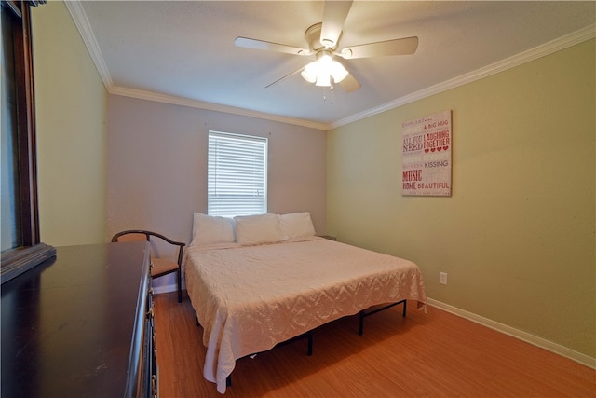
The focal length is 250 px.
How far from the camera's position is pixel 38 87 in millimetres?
1087

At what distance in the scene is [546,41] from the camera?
74.0 inches

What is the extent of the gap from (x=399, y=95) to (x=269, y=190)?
210 cm

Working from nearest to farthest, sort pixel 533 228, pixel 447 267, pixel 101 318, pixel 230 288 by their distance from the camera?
pixel 101 318
pixel 230 288
pixel 533 228
pixel 447 267

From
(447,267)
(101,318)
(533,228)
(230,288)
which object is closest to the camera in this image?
(101,318)

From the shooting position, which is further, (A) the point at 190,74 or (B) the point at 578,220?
(A) the point at 190,74

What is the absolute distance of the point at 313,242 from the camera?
10.8 feet

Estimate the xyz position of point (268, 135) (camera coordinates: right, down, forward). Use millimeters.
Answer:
(-434, -938, 3672)

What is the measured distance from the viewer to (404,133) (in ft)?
9.71

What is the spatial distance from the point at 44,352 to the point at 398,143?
325cm

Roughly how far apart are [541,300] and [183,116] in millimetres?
4008

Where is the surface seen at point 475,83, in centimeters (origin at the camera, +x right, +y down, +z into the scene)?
(170, -110, 237)

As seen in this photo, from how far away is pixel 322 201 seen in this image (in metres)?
4.23

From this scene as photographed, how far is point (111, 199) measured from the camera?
2734 mm

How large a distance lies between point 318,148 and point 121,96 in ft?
8.96

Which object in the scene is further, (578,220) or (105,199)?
(105,199)

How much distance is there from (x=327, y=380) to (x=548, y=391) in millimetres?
1391

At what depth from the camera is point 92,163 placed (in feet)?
6.69

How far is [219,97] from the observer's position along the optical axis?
2.96 meters

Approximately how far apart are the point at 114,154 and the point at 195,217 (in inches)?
43.2

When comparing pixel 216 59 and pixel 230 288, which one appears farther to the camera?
pixel 216 59

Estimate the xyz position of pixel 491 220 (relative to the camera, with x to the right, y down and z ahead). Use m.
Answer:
(1.78, 0.20, 2.28)

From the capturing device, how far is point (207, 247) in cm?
287
